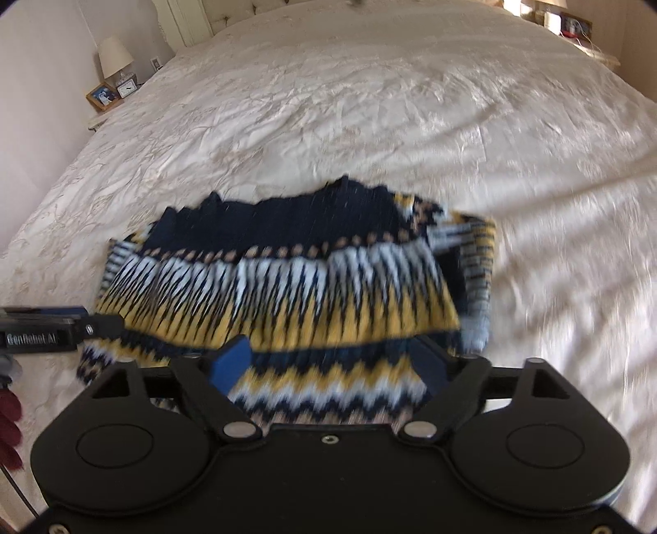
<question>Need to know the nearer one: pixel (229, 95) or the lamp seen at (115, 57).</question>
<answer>Closer: pixel (229, 95)</answer>
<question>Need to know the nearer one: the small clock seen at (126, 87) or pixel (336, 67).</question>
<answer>Closer: pixel (336, 67)</answer>
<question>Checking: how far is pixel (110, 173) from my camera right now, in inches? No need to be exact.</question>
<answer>Maybe 21 in.</answer>
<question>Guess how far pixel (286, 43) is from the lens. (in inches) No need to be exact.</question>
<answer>29 in, roughly.</answer>
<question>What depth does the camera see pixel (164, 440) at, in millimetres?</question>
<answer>49 mm or so.</answer>
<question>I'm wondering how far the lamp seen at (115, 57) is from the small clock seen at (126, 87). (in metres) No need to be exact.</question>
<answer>My estimate is 0.20 m.</answer>
